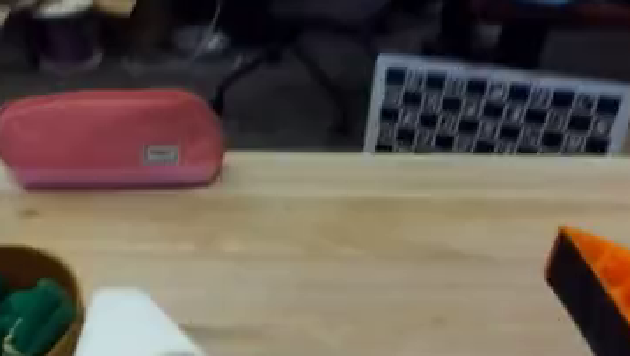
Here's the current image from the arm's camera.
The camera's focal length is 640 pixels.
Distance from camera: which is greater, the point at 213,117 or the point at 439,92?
point at 439,92
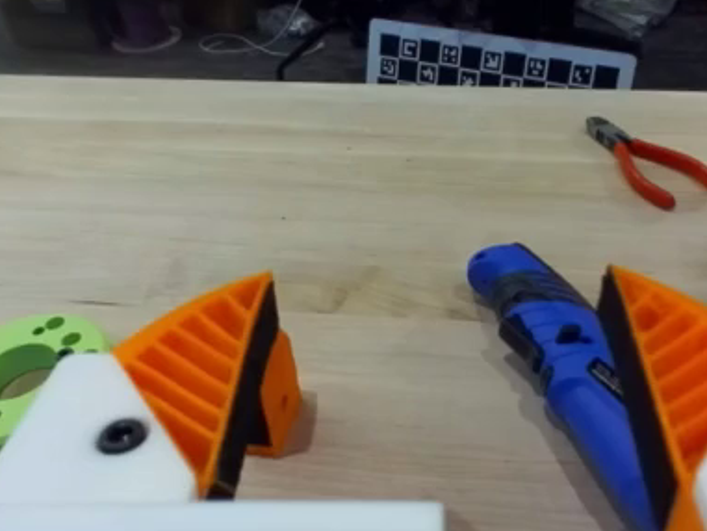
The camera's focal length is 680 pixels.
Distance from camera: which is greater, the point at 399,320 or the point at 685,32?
point at 685,32
